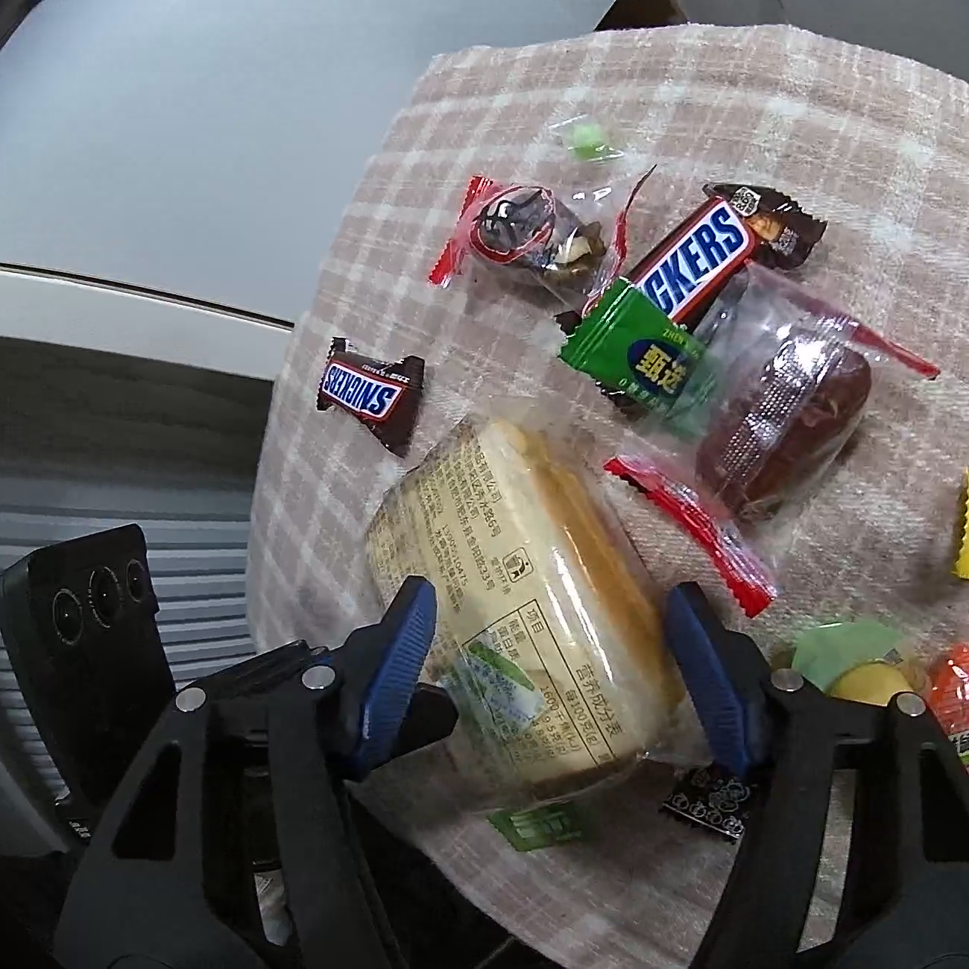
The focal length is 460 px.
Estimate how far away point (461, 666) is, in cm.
12.2
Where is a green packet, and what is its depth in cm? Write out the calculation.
Location: (627, 344)
Endpoints: (607, 387), (665, 315)
Size in pixels = √((665 − 607)² + (387 − 315)²) = 92 px
Real size ≈ 2.3 cm
Distance = focal length × real size / size in pixels = 460 × 2.3 / 92 = 11.5 cm
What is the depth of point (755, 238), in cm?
10.2
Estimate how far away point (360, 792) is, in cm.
20.7
